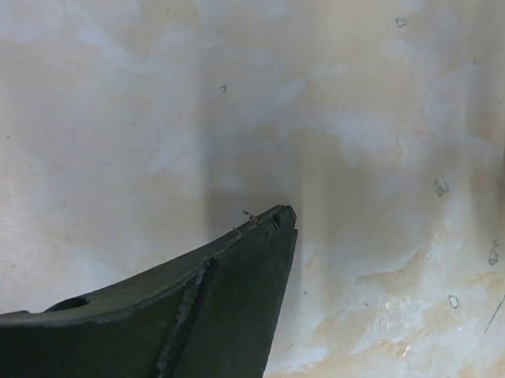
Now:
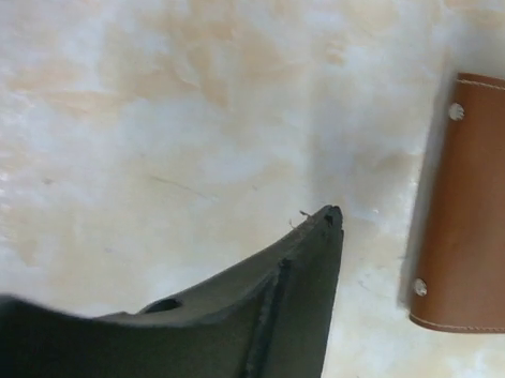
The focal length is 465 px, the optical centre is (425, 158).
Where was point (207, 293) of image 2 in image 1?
on the gripper
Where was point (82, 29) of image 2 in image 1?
out of view
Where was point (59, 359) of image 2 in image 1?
on the gripper
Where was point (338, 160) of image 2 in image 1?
out of view
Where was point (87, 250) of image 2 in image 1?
out of view
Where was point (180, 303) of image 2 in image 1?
on the gripper
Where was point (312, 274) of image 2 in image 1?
on the gripper
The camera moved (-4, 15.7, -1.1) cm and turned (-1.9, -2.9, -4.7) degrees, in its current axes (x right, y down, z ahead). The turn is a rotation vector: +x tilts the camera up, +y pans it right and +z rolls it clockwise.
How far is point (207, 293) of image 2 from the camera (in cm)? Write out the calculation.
Match in image 1: it moves with the camera, so can't triangulate
Depth ≈ 8.0 cm
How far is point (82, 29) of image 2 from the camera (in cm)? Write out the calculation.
Match in image 1: out of view, so can't triangulate
Depth ≈ 14.4 cm
